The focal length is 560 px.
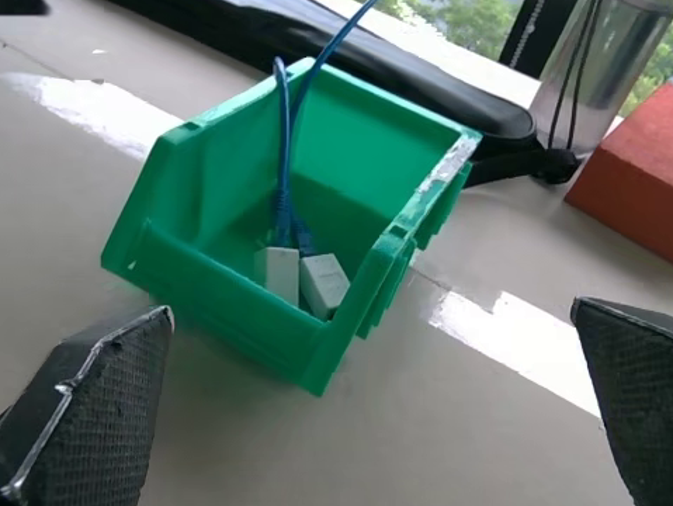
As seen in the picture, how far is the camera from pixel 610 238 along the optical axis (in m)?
0.44

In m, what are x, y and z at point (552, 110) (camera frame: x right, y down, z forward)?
(0.195, -0.129, 0.505)

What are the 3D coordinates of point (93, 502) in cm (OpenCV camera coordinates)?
(-3.1, 3.1, 6.8)

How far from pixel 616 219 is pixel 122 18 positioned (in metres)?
0.48

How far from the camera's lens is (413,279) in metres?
0.33

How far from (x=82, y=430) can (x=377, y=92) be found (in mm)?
297

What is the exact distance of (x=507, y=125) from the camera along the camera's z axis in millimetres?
475

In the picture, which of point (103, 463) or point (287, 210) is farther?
point (287, 210)

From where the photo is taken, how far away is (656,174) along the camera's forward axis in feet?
1.38

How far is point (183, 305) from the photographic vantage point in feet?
0.74

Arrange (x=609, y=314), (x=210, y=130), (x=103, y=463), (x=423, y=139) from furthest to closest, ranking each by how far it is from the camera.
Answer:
(x=423, y=139) > (x=210, y=130) > (x=609, y=314) > (x=103, y=463)

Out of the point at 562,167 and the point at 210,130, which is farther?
the point at 562,167

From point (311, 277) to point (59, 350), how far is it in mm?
206

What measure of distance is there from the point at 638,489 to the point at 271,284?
0.20 metres

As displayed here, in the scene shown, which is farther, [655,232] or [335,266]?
[655,232]

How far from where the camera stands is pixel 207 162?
0.24 metres

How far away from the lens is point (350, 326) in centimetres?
20.9

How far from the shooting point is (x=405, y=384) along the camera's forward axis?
0.27 m

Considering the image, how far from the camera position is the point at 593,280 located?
0.39 metres

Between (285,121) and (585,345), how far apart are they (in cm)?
20.2

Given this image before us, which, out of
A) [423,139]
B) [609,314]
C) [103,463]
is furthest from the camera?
[423,139]

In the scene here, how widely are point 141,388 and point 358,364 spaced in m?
0.19

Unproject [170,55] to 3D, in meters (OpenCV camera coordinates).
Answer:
(-0.147, -0.175, 0.487)
